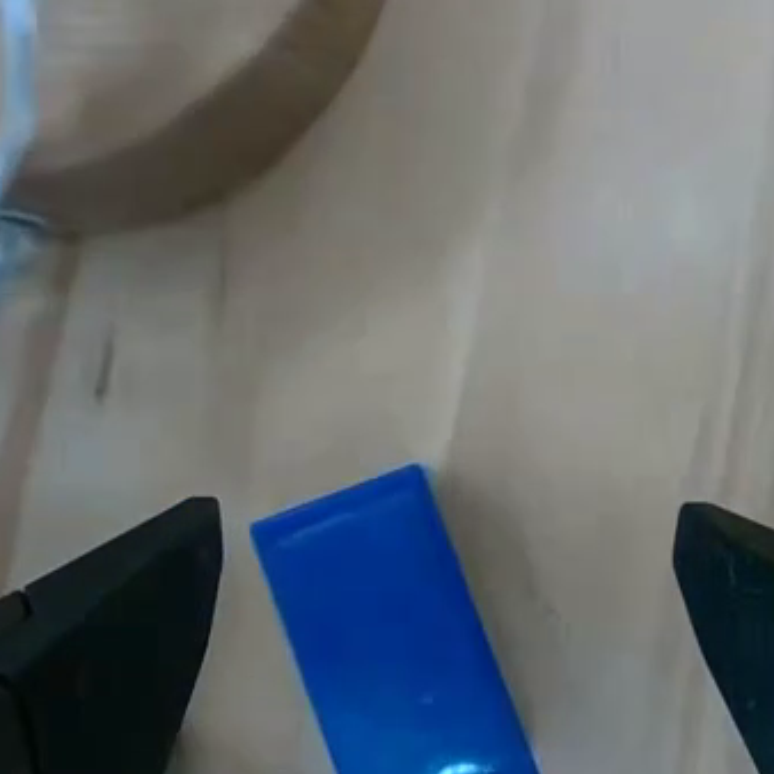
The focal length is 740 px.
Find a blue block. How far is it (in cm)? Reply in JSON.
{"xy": [390, 642], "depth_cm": 13.1}
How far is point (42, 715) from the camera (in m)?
0.061
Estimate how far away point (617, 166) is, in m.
0.148
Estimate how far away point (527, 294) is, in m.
0.148
